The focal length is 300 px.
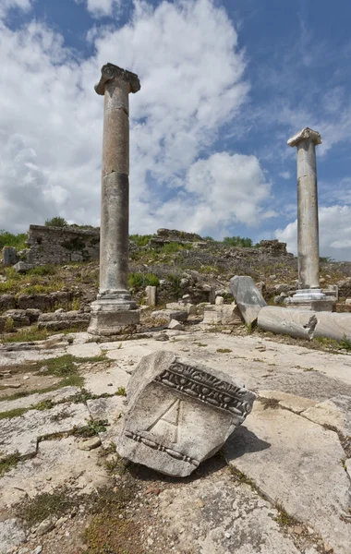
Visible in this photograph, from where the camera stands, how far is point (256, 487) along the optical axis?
4.80 feet

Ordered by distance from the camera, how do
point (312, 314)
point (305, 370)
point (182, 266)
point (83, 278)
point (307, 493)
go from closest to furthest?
point (307, 493) → point (305, 370) → point (312, 314) → point (83, 278) → point (182, 266)

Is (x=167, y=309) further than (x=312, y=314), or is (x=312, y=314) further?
(x=167, y=309)

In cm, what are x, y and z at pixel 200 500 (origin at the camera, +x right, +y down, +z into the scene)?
(12, 106, 143)

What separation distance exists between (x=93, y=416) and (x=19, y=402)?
3.02 ft

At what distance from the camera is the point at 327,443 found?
180cm

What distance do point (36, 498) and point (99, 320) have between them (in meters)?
5.02

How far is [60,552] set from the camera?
1.21m

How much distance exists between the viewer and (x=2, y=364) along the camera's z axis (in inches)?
170

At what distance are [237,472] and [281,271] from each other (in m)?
18.0

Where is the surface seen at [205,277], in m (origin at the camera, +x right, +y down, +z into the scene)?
(1.51, 0.02, 15.22)

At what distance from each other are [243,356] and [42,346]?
3.61 meters

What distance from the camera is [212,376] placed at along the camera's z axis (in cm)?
174

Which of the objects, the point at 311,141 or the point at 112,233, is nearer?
the point at 112,233

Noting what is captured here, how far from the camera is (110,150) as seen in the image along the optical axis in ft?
23.6

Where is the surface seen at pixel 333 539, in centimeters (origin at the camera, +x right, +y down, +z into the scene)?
(61, 101, 116)

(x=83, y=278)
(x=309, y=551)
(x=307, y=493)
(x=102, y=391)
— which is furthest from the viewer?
(x=83, y=278)

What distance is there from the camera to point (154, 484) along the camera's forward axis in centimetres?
159

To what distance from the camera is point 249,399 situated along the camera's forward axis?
5.77 ft

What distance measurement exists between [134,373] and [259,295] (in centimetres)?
550

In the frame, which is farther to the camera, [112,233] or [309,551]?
[112,233]

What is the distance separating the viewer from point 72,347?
5418 mm

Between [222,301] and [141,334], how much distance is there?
6.10 metres
